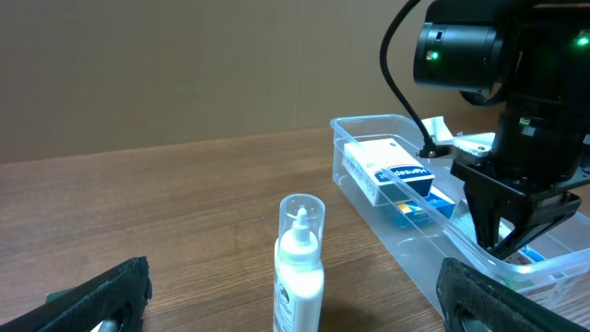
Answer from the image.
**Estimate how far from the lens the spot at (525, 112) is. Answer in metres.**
0.214 m

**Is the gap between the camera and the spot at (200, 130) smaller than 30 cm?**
no

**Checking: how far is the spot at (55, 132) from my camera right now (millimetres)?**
504 mm

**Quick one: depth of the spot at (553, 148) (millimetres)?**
208 mm

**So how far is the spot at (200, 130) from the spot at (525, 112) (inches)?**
20.5 in

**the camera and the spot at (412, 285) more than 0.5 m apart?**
no

